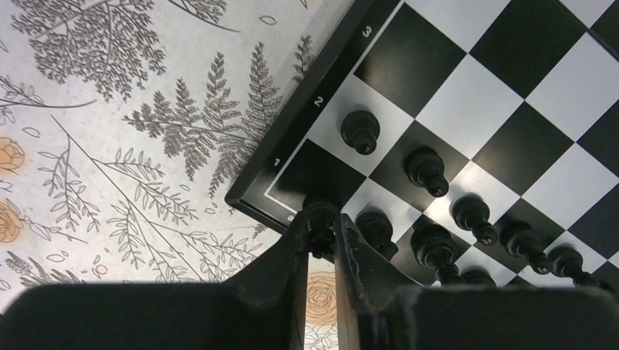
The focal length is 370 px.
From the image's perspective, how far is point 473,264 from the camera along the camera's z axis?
17.8 cm

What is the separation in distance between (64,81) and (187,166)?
2.43 inches

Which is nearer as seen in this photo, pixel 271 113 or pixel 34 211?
pixel 271 113

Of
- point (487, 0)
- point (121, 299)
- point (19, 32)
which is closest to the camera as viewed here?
point (121, 299)

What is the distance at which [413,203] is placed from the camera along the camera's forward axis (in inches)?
6.46

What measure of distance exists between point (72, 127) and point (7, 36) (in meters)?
0.042

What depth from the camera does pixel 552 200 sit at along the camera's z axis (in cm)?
16.2

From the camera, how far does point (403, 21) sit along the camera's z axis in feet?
0.440

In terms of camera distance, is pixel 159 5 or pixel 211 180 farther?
pixel 211 180

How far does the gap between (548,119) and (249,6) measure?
130 mm

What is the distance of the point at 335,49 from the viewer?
141 mm

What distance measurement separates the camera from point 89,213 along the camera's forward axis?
18.9cm

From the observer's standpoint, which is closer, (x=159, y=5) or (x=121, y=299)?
(x=121, y=299)

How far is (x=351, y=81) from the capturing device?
0.471 ft

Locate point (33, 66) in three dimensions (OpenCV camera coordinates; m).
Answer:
(-0.116, -0.046, 0.160)

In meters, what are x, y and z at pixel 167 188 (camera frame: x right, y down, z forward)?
(-0.069, 0.007, 0.183)

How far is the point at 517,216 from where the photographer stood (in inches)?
6.53

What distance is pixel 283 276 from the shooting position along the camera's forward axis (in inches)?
3.17

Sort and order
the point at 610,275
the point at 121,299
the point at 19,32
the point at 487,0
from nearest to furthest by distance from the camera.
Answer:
the point at 121,299 → the point at 487,0 → the point at 19,32 → the point at 610,275

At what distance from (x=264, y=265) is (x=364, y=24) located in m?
0.095

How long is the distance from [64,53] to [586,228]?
24.5 cm

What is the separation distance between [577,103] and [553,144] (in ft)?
0.060

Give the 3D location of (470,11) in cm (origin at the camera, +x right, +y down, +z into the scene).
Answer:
(5.9, -6.0, 13.2)
